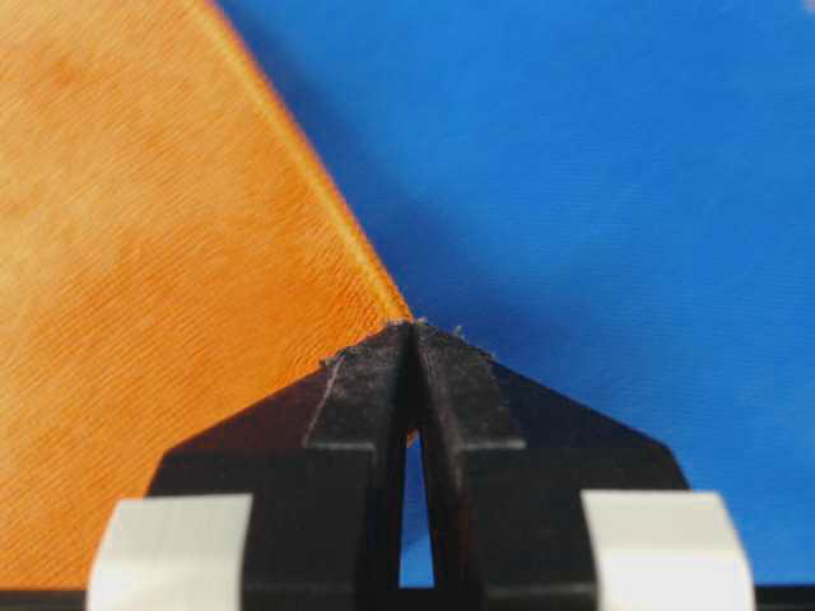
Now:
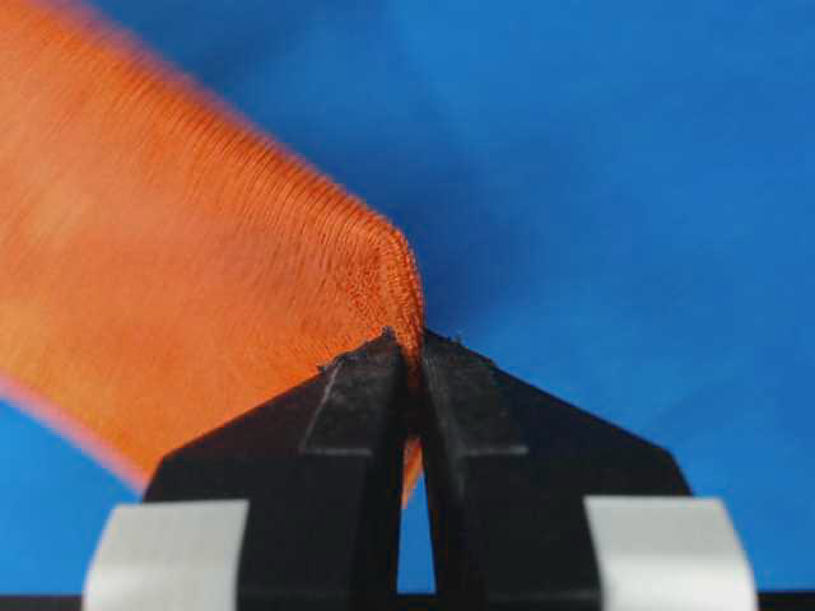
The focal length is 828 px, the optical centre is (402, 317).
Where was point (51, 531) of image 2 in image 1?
out of view
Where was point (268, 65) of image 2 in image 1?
out of view
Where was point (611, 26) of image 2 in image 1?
out of view
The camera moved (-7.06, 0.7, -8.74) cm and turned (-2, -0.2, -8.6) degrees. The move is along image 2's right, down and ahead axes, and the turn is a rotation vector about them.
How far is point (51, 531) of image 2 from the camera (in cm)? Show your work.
Same point in image 1: out of view, so can't triangulate
Depth by eye ≈ 28.2 cm
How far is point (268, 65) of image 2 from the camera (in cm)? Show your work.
Same point in image 1: out of view, so can't triangulate
Depth by eye ≈ 31.6 cm
